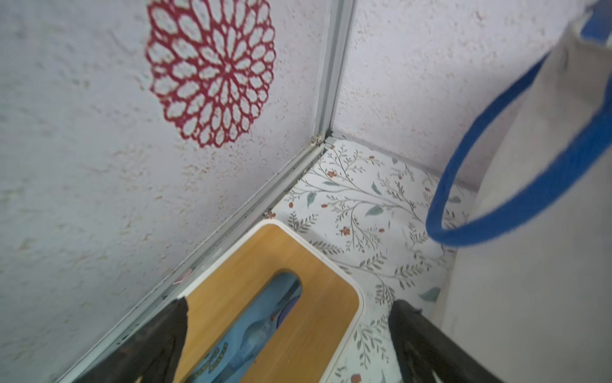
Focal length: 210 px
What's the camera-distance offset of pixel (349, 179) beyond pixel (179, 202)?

~0.095 m.

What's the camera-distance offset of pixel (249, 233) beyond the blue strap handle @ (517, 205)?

~0.107 m.

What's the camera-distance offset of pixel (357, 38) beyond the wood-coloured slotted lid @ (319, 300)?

~0.173 m.

